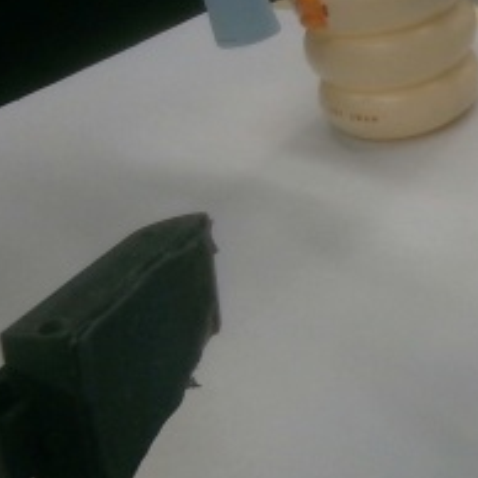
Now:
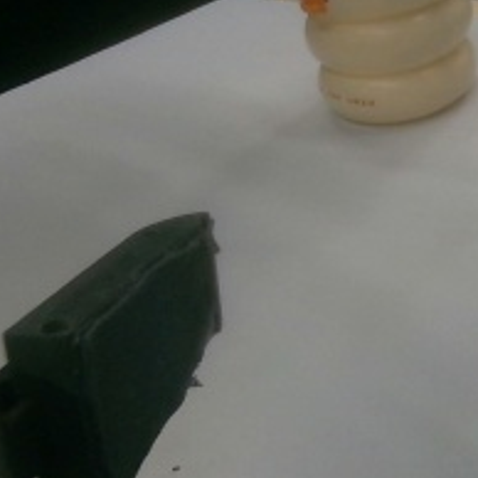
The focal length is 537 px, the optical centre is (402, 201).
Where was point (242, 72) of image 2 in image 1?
[240, 86]
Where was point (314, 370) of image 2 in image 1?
[323, 407]
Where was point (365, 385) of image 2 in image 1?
[379, 423]
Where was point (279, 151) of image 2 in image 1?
[280, 169]
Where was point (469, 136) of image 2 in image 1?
[476, 151]
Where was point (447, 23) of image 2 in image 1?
[451, 35]
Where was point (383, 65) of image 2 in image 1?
[386, 79]
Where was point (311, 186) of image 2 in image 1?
[314, 206]
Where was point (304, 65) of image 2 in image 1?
[303, 77]
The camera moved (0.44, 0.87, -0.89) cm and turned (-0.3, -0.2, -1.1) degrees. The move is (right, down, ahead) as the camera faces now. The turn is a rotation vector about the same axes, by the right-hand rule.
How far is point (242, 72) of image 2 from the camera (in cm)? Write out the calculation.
In image 1: (240, 86)
Lens distortion: small
With the camera's turn undone = (240, 86) rotated by (0.3, 0.2, 1.1) degrees = (244, 80)
Shift in y = 80 - 72 = 8 px, too small to triangulate
Depth by eye: about 43.3 cm
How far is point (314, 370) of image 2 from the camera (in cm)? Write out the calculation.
In image 1: (323, 407)
Lens distortion: small
With the camera's turn undone = (323, 407) rotated by (0.3, 0.2, 1.1) degrees = (321, 402)
Shift in y = 402 - 370 = 32 px
Pixels from centre = 402 - 201 = 201 px
Depth = (focal length * move down - pixels from centre * move ahead) / shift = (537 * 0.87 - 201 * (-0.89)) / 32 = (467.19 - (-178.89)) / 32 = 646.08 / 32 = 20.2 cm
